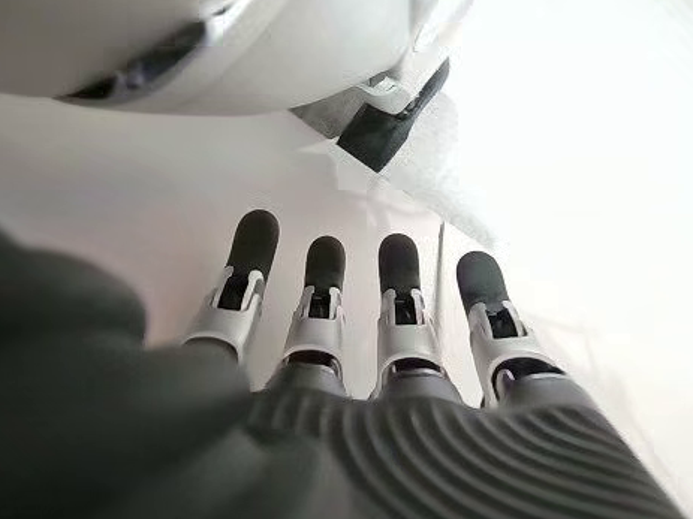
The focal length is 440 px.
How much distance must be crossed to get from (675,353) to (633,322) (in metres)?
0.060

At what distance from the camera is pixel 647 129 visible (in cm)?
51.8

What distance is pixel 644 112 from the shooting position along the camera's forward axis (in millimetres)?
515

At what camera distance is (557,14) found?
51.4cm

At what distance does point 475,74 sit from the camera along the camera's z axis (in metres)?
0.552

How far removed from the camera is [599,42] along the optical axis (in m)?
0.510

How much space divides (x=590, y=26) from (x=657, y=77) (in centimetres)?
9.2

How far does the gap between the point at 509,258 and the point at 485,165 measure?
0.125 meters

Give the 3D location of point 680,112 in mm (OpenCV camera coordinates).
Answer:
(368, -162, 505)

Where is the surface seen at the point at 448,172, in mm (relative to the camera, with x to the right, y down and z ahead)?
(133, -113, 588)

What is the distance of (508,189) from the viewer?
575mm

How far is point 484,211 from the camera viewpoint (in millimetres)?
589

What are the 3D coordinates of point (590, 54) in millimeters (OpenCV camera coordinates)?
(275, -231, 515)

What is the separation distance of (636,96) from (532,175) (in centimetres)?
13.3

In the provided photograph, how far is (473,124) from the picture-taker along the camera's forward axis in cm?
56.7

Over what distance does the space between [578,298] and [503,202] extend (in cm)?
15.5

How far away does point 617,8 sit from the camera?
496 millimetres
